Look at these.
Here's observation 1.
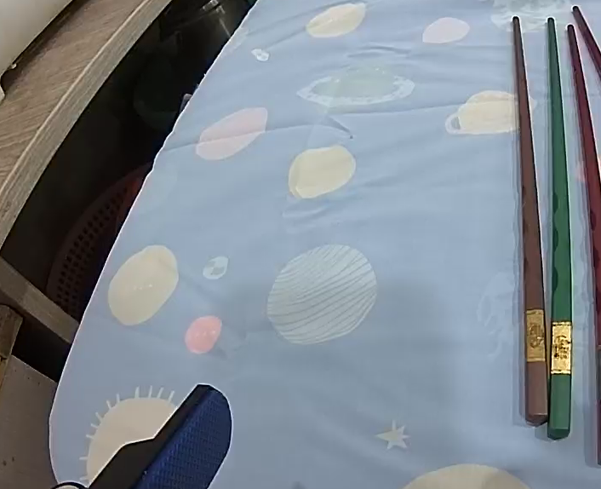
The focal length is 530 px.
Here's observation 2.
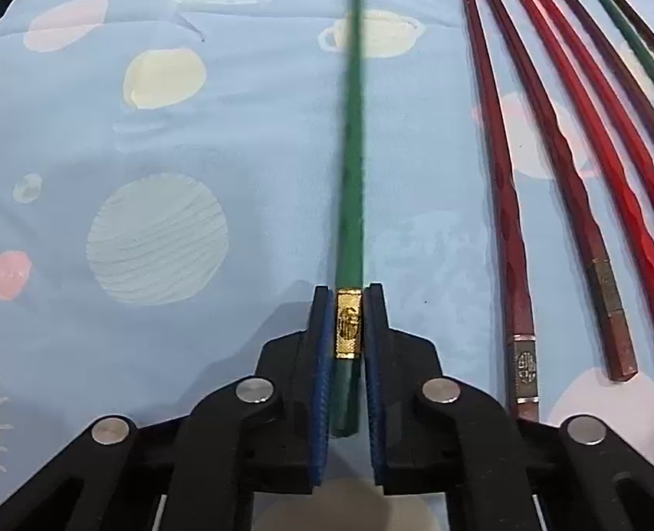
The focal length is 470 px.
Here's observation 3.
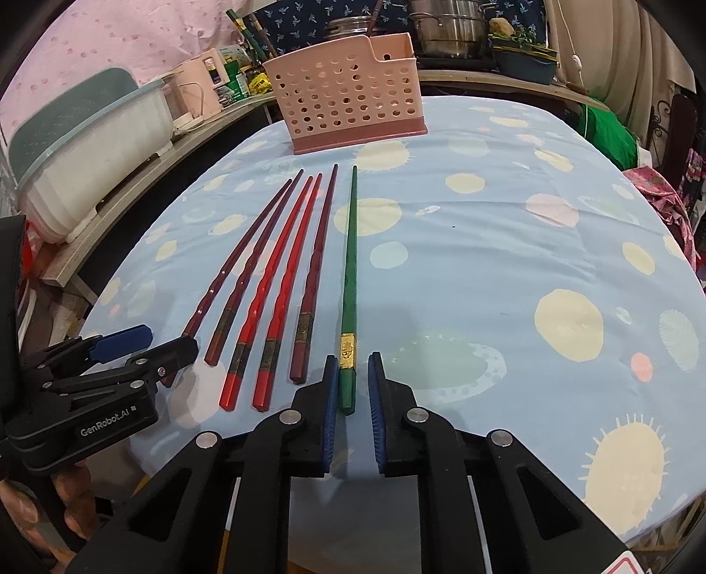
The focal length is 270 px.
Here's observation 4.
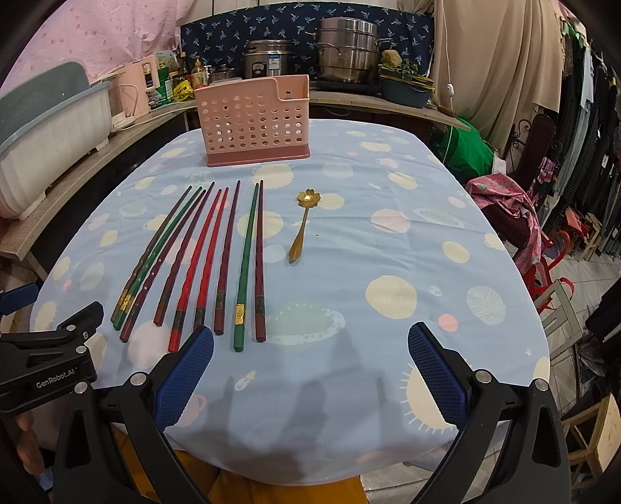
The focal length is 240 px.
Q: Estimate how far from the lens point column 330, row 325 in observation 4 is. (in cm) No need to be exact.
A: The camera depth at point column 330, row 325 in observation 4 is 19cm.
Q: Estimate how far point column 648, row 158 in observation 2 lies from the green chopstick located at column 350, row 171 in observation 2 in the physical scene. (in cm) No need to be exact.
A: The distance of the green chopstick located at column 350, row 171 in observation 2 from point column 648, row 158 in observation 2 is about 12cm.
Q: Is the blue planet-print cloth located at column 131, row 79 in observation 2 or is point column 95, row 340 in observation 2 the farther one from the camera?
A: Given the blue planet-print cloth located at column 131, row 79 in observation 2 and point column 95, row 340 in observation 2, the farther one from the lens is the blue planet-print cloth located at column 131, row 79 in observation 2.
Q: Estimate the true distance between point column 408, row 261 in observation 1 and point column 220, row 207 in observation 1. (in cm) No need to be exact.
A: Point column 220, row 207 in observation 1 lies at a distance from point column 408, row 261 in observation 1 of about 11cm.
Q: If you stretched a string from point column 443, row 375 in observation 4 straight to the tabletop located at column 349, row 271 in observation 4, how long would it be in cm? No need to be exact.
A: A string stretched from point column 443, row 375 in observation 4 to the tabletop located at column 349, row 271 in observation 4 would measure 15cm.
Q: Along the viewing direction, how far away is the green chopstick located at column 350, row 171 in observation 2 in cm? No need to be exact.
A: The range from the camera to the green chopstick located at column 350, row 171 in observation 2 is 15cm.
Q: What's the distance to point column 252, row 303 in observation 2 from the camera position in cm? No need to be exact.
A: The camera depth at point column 252, row 303 in observation 2 is 14cm.
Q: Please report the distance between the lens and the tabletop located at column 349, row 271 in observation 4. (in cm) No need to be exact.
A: The estimated depth of the tabletop located at column 349, row 271 in observation 4 from the camera is 22cm.
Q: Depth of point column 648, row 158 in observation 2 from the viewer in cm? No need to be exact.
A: Point column 648, row 158 in observation 2 has a depth from the camera of 15cm.
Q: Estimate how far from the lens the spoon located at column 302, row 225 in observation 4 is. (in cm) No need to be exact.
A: From the lens, the spoon located at column 302, row 225 in observation 4 is about 27cm away.
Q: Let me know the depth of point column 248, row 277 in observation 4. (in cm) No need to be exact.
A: From where the picture was taken, point column 248, row 277 in observation 4 is about 22cm away.
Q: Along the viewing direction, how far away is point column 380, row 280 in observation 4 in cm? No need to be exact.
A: The distance between the lens and point column 380, row 280 in observation 4 is 22cm.
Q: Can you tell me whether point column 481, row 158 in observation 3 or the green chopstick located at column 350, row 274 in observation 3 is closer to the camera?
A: In the comparison between point column 481, row 158 in observation 3 and the green chopstick located at column 350, row 274 in observation 3, the closer to the camera is the green chopstick located at column 350, row 274 in observation 3.
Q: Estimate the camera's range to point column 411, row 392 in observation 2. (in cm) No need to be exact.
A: In camera coordinates, point column 411, row 392 in observation 2 has a depth of 9cm.
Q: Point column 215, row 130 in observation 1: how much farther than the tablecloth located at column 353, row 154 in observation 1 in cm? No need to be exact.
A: Depth-wise, point column 215, row 130 in observation 1 exceeds the tablecloth located at column 353, row 154 in observation 1 by 6cm.
